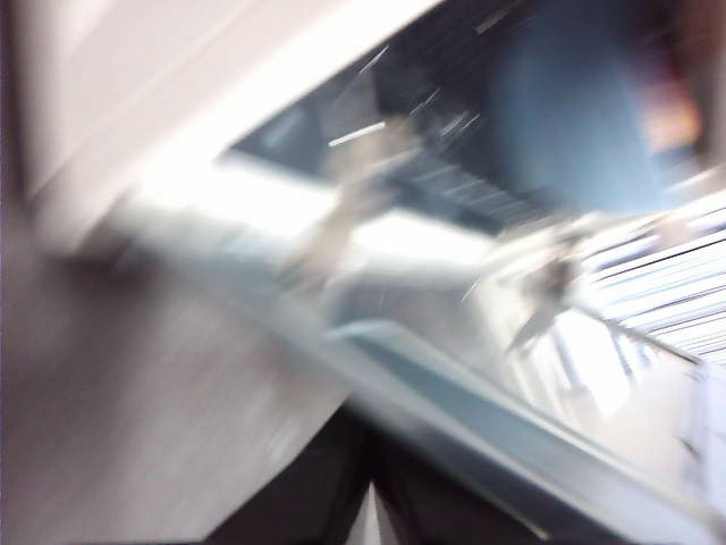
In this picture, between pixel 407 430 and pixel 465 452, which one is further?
pixel 465 452

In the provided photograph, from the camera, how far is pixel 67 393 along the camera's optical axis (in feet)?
0.509

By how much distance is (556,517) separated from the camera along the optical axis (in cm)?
17.4

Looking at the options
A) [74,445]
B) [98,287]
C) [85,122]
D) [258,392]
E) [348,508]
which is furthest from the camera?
[258,392]

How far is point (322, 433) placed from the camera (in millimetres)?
97

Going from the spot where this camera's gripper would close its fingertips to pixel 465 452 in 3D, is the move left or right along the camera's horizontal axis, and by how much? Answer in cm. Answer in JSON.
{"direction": "right", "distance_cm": 2.6}

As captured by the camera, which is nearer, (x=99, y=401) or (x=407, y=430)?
(x=407, y=430)

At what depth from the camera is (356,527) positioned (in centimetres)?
9.7

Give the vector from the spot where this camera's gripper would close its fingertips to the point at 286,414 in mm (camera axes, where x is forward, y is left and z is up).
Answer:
(102, 38, -32)

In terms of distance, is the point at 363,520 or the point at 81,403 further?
the point at 81,403

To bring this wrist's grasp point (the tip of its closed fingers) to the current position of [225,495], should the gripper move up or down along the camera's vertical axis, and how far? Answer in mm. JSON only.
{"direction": "down", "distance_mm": 51}

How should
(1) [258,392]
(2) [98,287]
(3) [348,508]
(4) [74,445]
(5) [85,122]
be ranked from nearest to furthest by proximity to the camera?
(3) [348,508] → (5) [85,122] → (4) [74,445] → (2) [98,287] → (1) [258,392]

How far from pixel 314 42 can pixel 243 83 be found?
18 millimetres

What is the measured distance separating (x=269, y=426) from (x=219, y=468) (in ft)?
0.097

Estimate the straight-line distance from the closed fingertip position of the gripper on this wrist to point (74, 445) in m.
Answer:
0.096

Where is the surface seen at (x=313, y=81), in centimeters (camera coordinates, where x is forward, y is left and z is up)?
(10.8, 1.2, 4.0)

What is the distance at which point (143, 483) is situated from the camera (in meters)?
0.166

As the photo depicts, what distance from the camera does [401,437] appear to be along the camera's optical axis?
0.299 ft

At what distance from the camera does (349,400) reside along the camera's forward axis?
0.364 ft

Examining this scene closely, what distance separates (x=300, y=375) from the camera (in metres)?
0.240

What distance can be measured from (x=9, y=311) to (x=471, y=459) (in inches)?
5.46

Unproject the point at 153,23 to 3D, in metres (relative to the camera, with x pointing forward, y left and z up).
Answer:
(0.114, 0.048, 0.055)

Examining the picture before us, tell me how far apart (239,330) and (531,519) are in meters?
0.131

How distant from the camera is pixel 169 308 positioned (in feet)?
0.634

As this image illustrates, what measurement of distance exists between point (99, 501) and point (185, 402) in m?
0.042

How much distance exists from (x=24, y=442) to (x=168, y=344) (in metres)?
0.055

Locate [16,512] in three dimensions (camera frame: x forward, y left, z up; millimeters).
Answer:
(136, 94, -63)
